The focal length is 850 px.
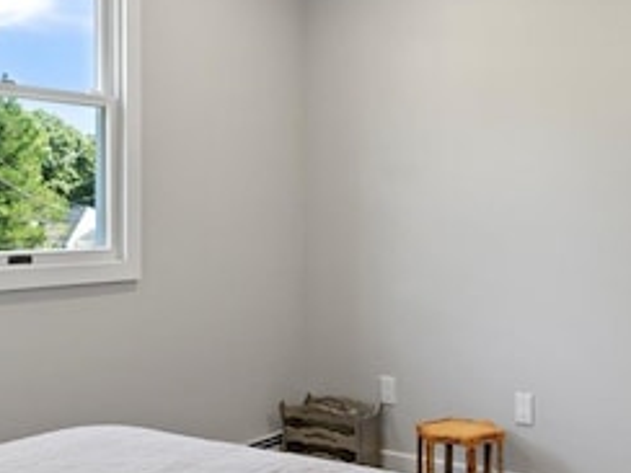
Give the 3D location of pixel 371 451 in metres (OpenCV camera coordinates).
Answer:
(0.25, 0.94, 3.72)

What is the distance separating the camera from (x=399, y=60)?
3678 millimetres

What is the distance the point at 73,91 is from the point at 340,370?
1717 millimetres

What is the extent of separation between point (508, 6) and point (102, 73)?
1.61m

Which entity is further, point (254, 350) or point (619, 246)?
point (254, 350)

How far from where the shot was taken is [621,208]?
310cm

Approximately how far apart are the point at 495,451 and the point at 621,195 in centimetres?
113

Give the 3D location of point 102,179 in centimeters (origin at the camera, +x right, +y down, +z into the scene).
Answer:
(-79, -21, 319)

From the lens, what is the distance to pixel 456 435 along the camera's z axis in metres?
3.19

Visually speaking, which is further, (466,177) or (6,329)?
(466,177)

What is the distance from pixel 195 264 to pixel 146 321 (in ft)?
1.08

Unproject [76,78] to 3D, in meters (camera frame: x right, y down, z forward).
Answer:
(-0.87, -0.58, 3.11)

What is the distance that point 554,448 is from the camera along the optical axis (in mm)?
3274

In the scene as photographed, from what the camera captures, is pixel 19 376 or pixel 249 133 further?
pixel 249 133

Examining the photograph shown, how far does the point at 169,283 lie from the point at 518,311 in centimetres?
139

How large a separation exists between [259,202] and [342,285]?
0.54 m

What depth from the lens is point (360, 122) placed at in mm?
3799

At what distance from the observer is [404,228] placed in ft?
12.1

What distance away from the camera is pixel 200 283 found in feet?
11.4

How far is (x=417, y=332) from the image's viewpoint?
3.65 meters

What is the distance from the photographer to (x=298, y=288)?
3.99 m
